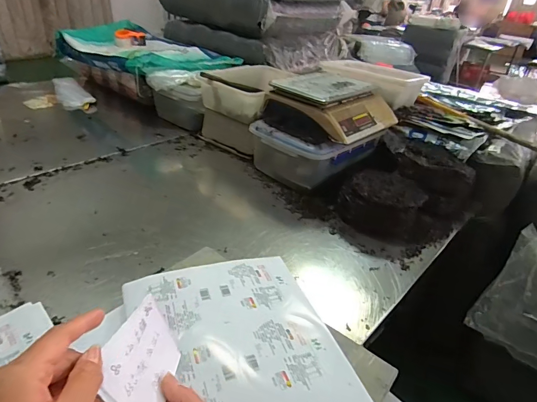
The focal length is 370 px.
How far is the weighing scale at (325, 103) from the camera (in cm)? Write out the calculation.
Opposite edges: (269, 83), (397, 121)
Physical size ≈ 43.9 cm
Apparent size = √((397 − 269)² + (121 − 83)²) = 134 px
Depth = focal length × physical size / apparent size = 370 × 43.9 / 134 = 121.2 cm
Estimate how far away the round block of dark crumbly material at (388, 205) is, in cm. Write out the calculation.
Opposite edges: (336, 199), (427, 199)
Physical size ≈ 25.9 cm
Apparent size = 427 − 336 = 91 px
Depth = focal length × physical size / apparent size = 370 × 25.9 / 91 = 105.3 cm
